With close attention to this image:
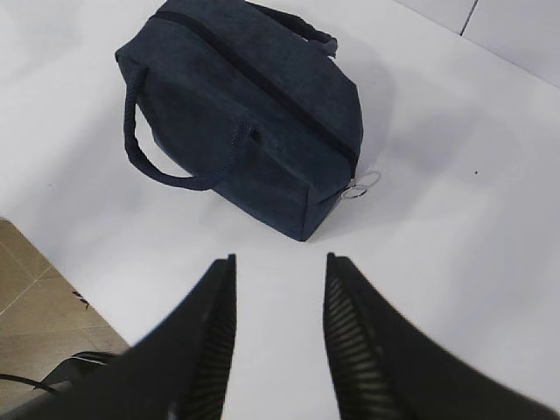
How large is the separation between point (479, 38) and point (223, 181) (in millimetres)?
430

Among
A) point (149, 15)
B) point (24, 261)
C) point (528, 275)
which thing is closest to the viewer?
point (528, 275)

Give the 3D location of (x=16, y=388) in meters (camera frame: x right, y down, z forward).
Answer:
(-0.737, 0.540, 1.195)

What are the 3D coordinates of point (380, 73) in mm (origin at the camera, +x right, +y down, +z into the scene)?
(135, -166, 594)

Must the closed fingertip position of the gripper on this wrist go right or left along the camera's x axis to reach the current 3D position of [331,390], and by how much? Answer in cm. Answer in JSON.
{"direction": "right", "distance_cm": 5.0}

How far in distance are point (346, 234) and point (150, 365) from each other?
0.442 m

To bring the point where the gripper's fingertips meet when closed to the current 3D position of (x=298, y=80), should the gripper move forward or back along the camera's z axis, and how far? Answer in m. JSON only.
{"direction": "forward", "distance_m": 0.249}

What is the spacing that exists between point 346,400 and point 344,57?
571mm

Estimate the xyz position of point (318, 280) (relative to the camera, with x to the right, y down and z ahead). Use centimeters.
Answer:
(4.1, 9.6, 48.0)

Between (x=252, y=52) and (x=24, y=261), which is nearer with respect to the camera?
(x=252, y=52)

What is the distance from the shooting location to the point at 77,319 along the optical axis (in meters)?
1.284

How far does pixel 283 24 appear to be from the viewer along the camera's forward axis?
18.43 inches

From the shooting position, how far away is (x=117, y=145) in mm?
561

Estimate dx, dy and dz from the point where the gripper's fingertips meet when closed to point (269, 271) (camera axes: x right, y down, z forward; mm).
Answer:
(-13, 62, 365)

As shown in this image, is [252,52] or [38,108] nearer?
[252,52]

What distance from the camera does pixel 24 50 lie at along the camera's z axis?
25.00 inches

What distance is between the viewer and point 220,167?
16.55 inches

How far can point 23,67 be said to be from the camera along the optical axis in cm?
62.1

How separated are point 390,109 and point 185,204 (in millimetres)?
293

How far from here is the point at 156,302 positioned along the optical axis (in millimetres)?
475

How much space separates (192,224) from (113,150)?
0.152 metres

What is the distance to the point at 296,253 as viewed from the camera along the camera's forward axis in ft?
1.618

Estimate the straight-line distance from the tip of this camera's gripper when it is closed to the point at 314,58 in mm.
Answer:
285

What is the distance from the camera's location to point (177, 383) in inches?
2.53

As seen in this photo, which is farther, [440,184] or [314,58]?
[440,184]

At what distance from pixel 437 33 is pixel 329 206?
1.129 feet

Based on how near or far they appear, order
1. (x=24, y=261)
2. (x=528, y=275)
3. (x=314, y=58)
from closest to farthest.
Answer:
1. (x=314, y=58)
2. (x=528, y=275)
3. (x=24, y=261)
